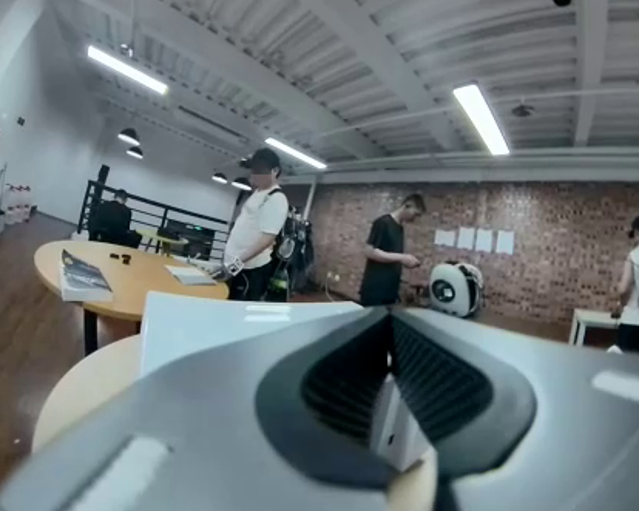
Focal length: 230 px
How far back from the lens is the surface at (306, 159)? Measure in meters. Number only.
3.71
Give the depth of the surface at (496, 70) relative to the camera. Measure in meters. Number only.
1.24
Which of these two is further from the camera: the surface at (226, 48), the surface at (256, 209)?
surface at (226, 48)
What depth would a depth sensor at the camera report for the surface at (295, 110)? Measure in meters. Number only.
2.66
Can you tell how far the surface at (192, 193) is from the camera? Measure in meters. Number only.
4.92
